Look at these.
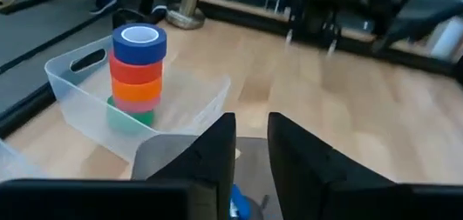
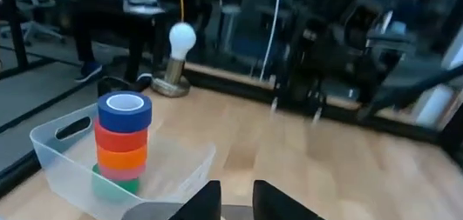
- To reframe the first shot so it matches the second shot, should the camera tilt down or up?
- Up.
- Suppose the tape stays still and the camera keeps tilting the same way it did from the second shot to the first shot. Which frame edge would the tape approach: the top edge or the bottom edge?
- The top edge.
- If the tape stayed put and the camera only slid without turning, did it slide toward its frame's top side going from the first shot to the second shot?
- Yes.
